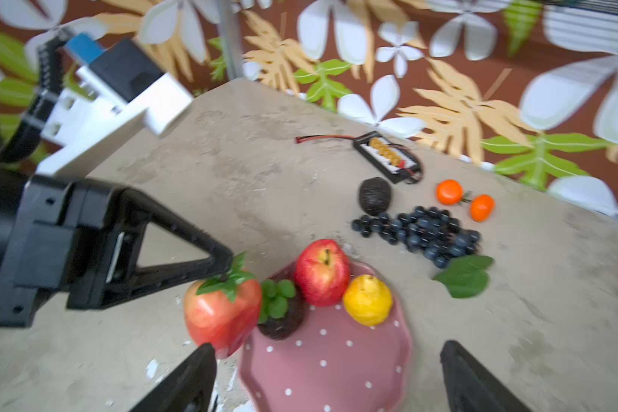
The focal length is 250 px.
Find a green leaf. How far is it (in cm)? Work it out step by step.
Location: (521, 14)
Edges: (503, 19), (531, 32)
Apparent size = sqrt((531 - 503)^2 + (32 - 19)^2) = 31 px
Actual size ≈ 4.7 cm
Distance = focal length * actual size / apparent size = 250 * 4.7 / 31 = 37.9 cm
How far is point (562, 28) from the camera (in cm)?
38.3
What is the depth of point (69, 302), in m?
0.137
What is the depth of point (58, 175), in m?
0.132
